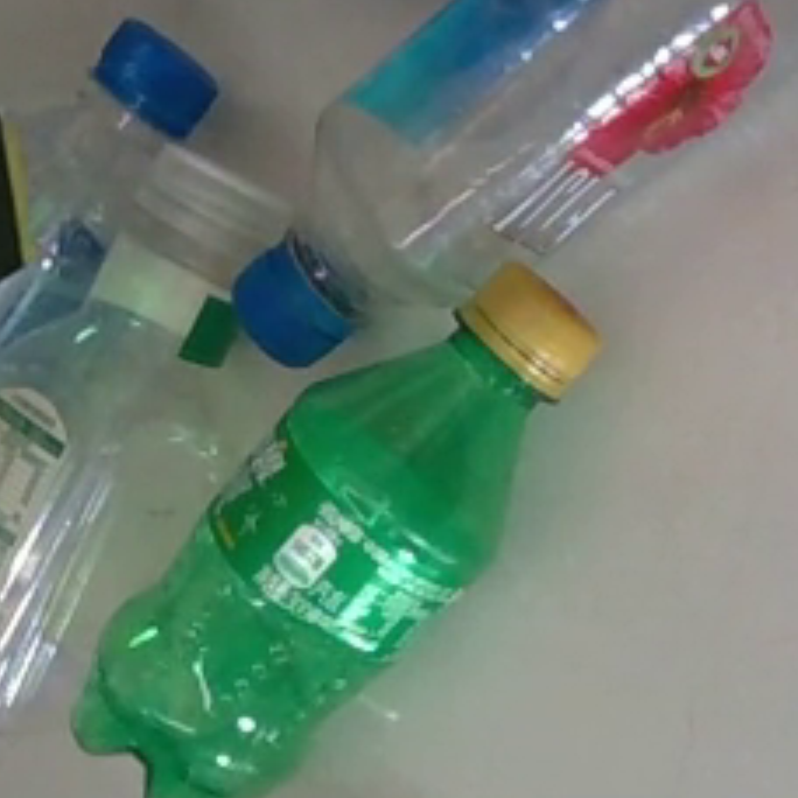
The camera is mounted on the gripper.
which one is shorter in length in real life, the yellow cap seen at (519, 320) or the green bottle?
=> yellow cap
On screen, must the green bottle move down or up to reach the yellow cap seen at (519, 320)?
=> up
I need the green bottle at the yellow cap seen at (519, 320). Do I move it left or right in the picture?
=> right
